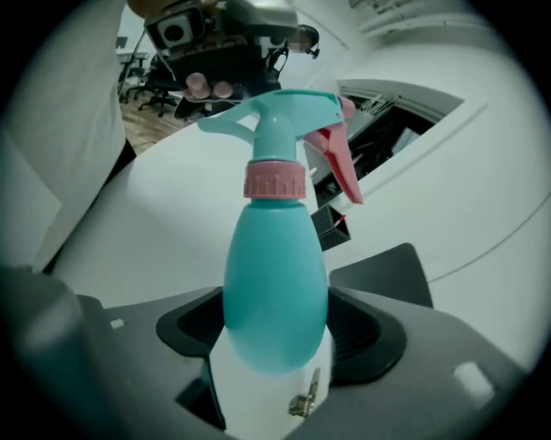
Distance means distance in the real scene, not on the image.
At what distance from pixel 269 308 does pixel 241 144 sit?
54.1 centimetres

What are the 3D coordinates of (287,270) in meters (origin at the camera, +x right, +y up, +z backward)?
(0.007, -0.027, -0.068)

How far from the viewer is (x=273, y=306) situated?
0.07 meters

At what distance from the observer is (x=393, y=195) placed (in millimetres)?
453

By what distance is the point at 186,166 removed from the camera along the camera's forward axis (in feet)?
0.90

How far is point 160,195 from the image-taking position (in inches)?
8.26

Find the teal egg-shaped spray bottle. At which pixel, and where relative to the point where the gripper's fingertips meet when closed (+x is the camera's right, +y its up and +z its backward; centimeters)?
(276, 283), offset (0.8, 1.9, 4.0)

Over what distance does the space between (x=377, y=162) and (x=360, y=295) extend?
157.8cm

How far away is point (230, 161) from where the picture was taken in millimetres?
377

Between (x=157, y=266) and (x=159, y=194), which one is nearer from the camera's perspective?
(x=157, y=266)

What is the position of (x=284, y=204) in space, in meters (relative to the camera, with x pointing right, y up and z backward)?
(0.005, 0.009, -0.075)

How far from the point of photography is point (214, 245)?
0.23m

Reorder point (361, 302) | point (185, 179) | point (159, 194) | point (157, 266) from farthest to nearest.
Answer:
point (185, 179)
point (159, 194)
point (157, 266)
point (361, 302)

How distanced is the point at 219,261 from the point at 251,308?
0.18m

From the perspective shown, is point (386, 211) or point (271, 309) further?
point (386, 211)

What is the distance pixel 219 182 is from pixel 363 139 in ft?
4.68

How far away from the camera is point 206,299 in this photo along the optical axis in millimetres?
74

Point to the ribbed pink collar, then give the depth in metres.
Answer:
(274, 180), 0.069 metres

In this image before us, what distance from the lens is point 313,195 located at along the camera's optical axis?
0.60 meters
